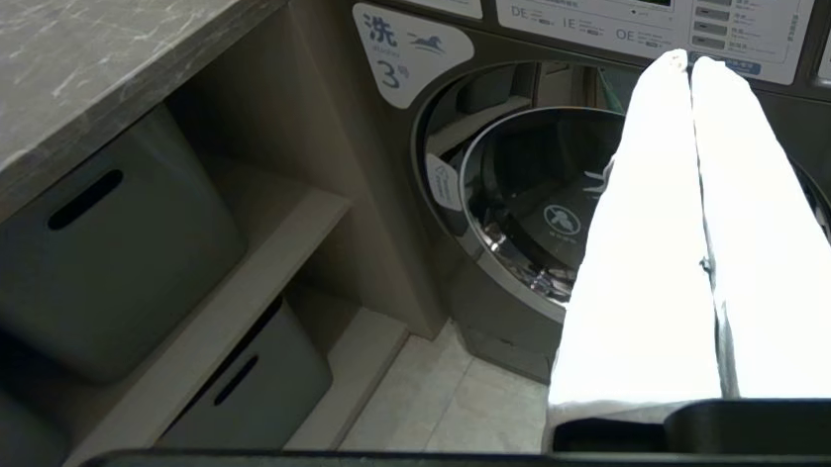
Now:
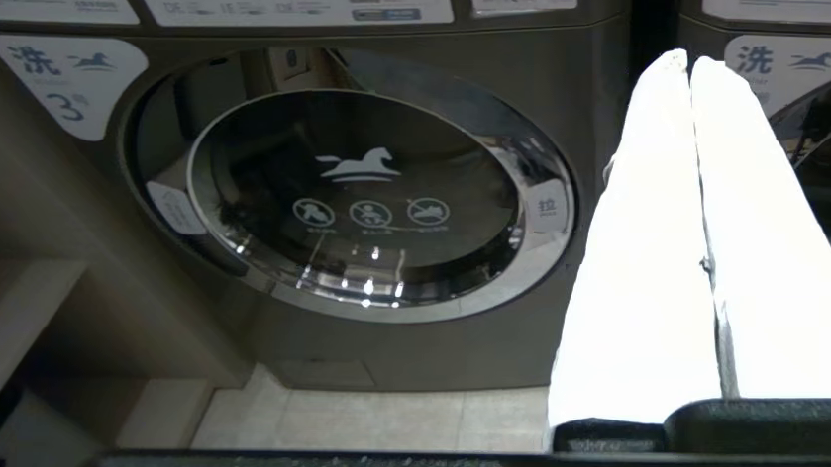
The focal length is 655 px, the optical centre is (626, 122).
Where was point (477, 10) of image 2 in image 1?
[821, 78]
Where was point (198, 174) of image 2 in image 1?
[472, 158]
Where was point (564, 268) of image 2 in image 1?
hidden
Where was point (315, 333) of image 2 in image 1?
[517, 320]
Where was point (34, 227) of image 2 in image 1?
[323, 162]
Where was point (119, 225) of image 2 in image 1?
[387, 179]
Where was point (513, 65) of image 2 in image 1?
out of view
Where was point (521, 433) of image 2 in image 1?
out of view
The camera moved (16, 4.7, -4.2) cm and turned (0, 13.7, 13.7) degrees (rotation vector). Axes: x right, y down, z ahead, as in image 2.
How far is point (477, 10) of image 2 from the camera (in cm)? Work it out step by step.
Match in image 1: (821, 78)
Lens distortion: small
With the camera's turn undone = (821, 78) rotated by (0, -13.7, -13.7) degrees = (645, 55)
Shift in x = 645 - 477 = 168 px
Pixels from centre = 645 - 626 = 19 px
Depth = (focal length * move right - pixels from centre * move ahead) / shift = (655 * 16 - 19 * (-4.2)) / 168 = (10480 - (-79.8)) / 168 = 10559.8 / 168 = 62.9 cm
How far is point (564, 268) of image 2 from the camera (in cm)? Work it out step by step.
Match in image 1: hidden, so can't triangulate
Depth: about 95.3 cm
